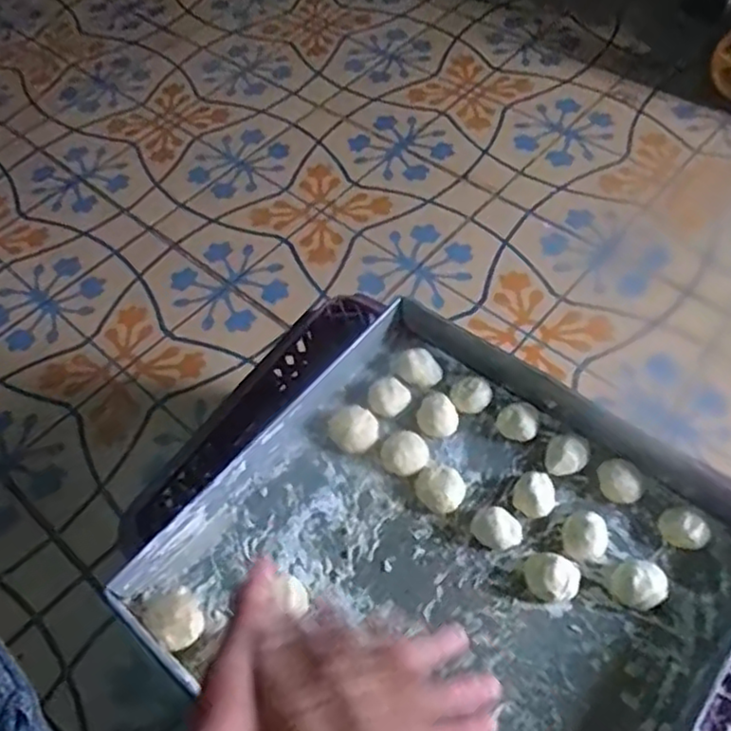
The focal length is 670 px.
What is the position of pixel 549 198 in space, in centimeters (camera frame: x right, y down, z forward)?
(36.1, -32.8, 132.1)

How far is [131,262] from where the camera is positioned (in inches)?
50.48

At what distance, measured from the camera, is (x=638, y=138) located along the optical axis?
1394 mm

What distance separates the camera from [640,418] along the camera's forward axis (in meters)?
1.048

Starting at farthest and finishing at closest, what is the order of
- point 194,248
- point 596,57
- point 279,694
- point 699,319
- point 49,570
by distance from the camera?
point 596,57 > point 194,248 > point 699,319 > point 49,570 > point 279,694

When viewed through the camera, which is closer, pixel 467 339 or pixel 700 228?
pixel 467 339

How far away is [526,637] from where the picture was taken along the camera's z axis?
0.620 meters

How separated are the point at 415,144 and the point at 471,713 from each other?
123.3 centimetres

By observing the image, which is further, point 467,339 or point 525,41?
point 525,41

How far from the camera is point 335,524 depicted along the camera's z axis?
688 mm

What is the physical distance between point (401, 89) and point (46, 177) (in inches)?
31.12

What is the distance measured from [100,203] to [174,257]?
0.221 meters

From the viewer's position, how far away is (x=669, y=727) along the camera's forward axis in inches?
22.37

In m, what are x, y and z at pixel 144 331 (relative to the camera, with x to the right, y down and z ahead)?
(-0.389, -0.060, 1.181)

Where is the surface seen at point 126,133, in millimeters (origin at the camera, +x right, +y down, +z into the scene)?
(-536, -521, 1503)

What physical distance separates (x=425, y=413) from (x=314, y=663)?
432 mm

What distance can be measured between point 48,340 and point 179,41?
92.5 centimetres

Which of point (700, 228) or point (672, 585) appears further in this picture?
point (700, 228)

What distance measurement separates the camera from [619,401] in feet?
3.514

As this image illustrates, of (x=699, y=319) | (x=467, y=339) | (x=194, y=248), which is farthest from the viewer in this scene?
(x=194, y=248)

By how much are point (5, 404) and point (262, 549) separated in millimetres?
701

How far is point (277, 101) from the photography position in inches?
59.18

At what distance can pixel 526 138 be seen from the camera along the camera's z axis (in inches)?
55.56
